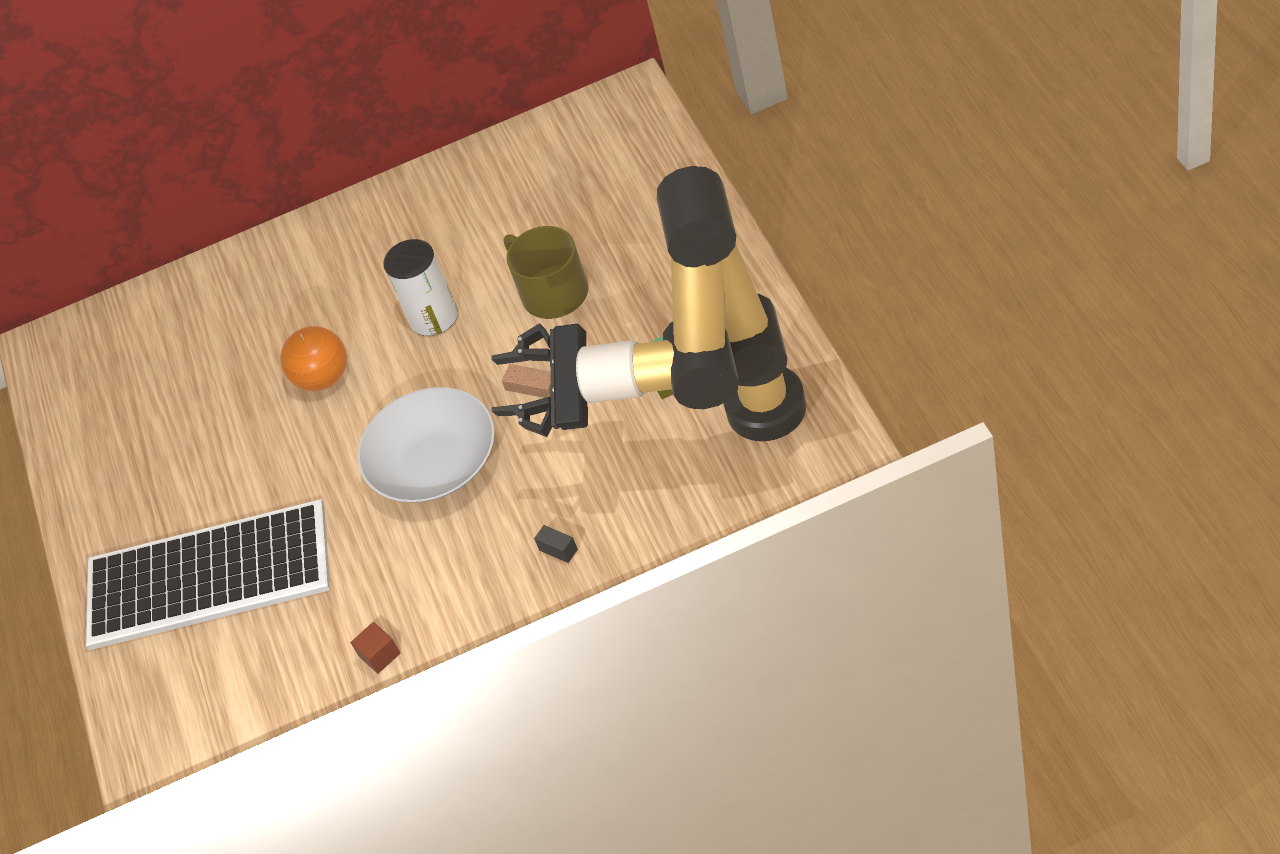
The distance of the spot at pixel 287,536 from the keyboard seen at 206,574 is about 11 centimetres.
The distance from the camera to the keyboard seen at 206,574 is 236 centimetres.
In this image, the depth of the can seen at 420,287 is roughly 246 centimetres.
